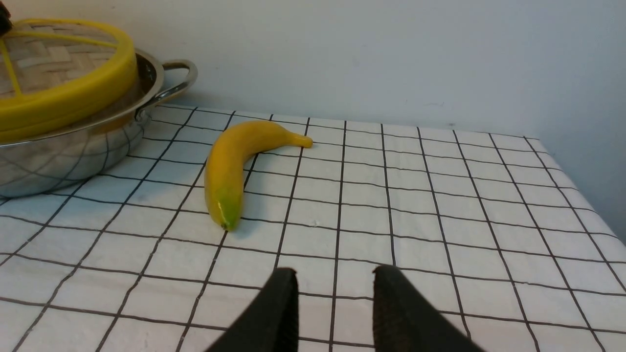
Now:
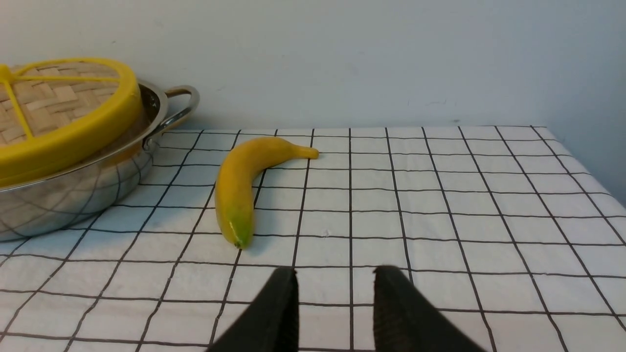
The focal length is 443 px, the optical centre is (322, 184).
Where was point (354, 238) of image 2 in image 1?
[341, 231]
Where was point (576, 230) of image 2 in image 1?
[560, 243]
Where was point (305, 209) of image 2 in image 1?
[295, 197]
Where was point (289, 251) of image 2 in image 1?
[276, 237]
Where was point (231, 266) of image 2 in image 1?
[215, 247]
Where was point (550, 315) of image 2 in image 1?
[529, 323]
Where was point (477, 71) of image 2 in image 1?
[477, 77]
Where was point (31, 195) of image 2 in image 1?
[15, 155]
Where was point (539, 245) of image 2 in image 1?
[523, 254]
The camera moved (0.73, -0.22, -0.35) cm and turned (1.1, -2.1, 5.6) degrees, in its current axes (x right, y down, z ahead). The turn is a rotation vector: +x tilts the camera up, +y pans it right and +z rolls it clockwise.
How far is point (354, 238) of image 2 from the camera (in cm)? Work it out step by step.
Match in image 1: (341, 231)
Lens distortion: small
With the camera's turn undone = (341, 231) rotated by (-1.1, 2.1, -5.6) degrees = (362, 237)
Shift in x = 362 − 354 = 8 px, too small to triangulate
Depth by eye ≈ 39.8 cm
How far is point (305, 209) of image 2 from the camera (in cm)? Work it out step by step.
Match in image 1: (295, 197)
Lens distortion: small
With the camera's turn undone = (295, 197) rotated by (-1.1, 2.1, -5.6) degrees = (313, 207)
Shift in x = 313 − 305 = 8 px, too small to triangulate
Depth by eye ≈ 43.5 cm
